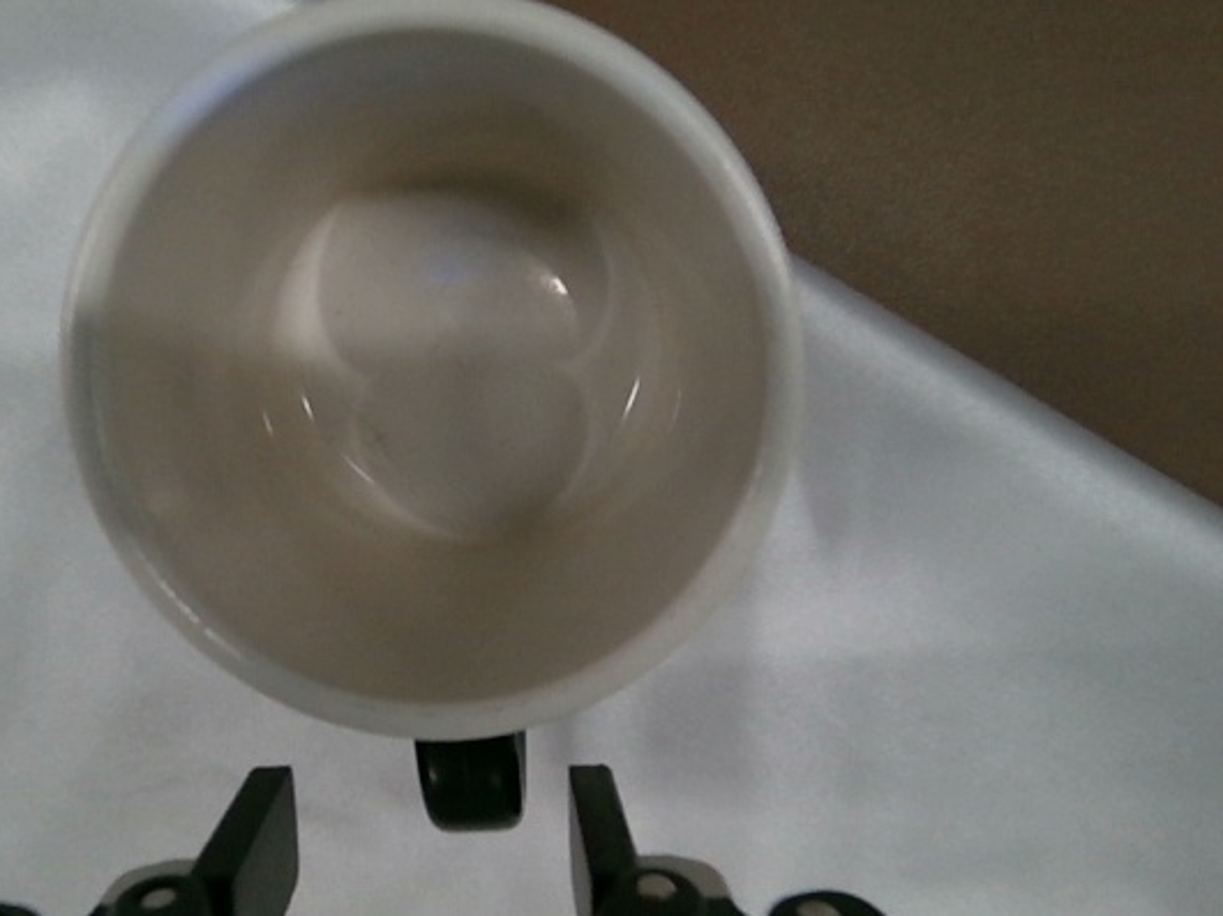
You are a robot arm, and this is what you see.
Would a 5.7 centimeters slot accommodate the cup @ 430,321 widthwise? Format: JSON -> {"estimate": false}
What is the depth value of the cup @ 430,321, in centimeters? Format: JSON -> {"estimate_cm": 19.4}
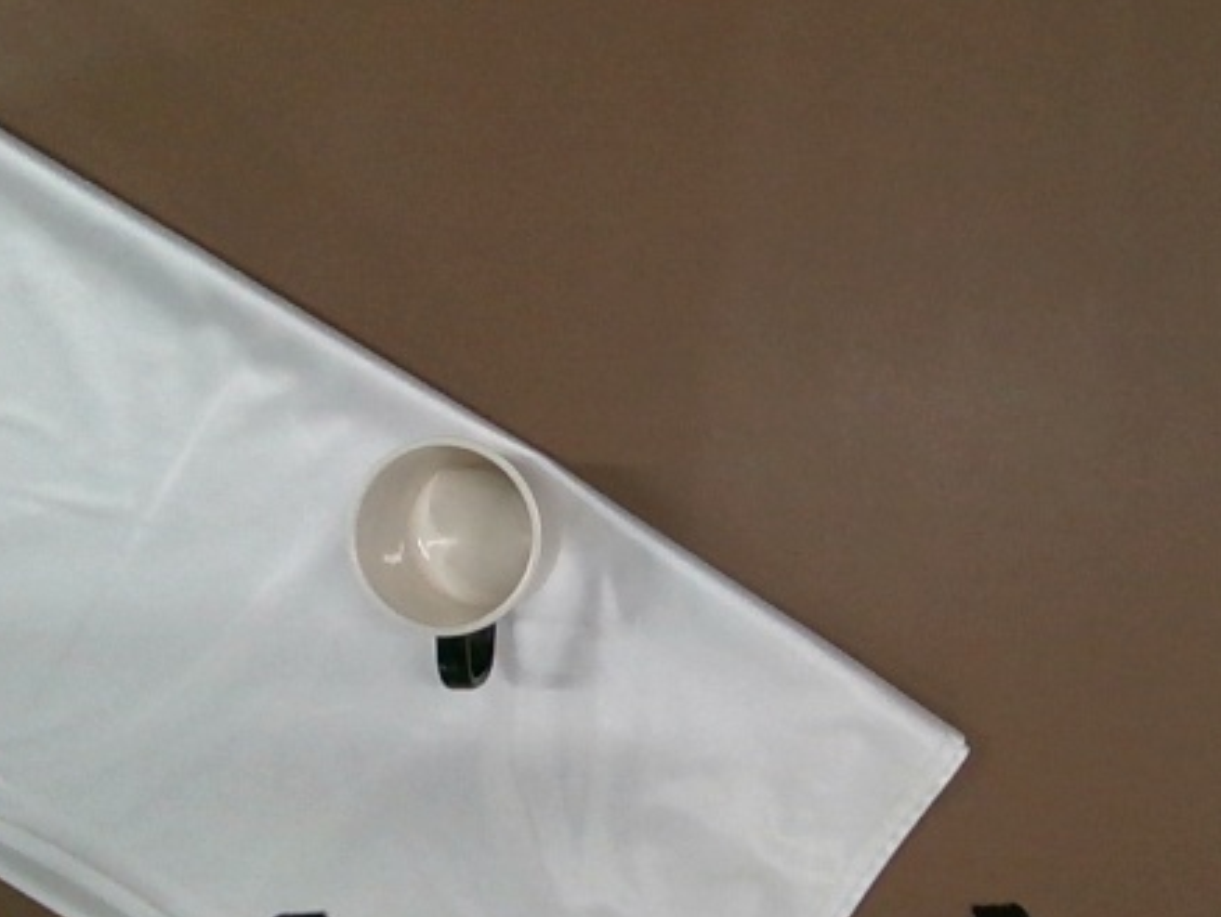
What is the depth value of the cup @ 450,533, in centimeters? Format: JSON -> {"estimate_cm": 59.7}
